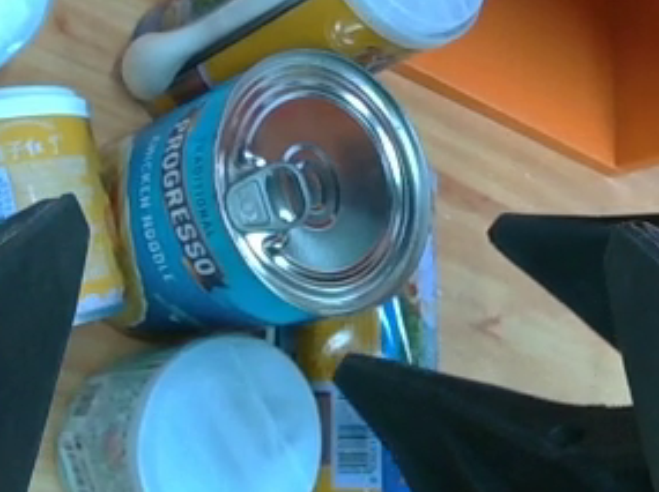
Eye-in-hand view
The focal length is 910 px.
The true width of the small can @ (271,204) is 4.2 inches.
